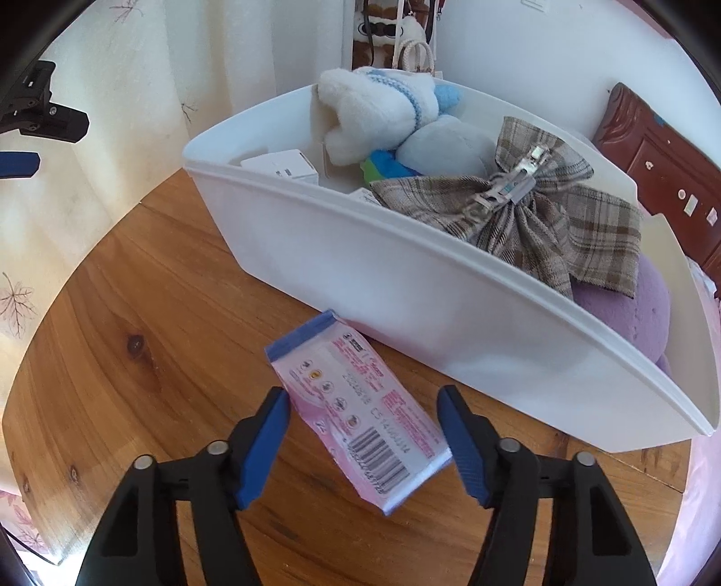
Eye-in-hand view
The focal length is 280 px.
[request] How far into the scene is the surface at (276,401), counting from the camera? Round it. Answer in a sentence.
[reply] That's 10 centimetres.
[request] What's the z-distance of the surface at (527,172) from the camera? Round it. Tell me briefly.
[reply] 11 centimetres or so.
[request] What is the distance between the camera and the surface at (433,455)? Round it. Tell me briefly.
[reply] Estimated at 10 centimetres.
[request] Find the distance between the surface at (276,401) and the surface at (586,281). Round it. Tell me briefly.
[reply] approx 16 centimetres
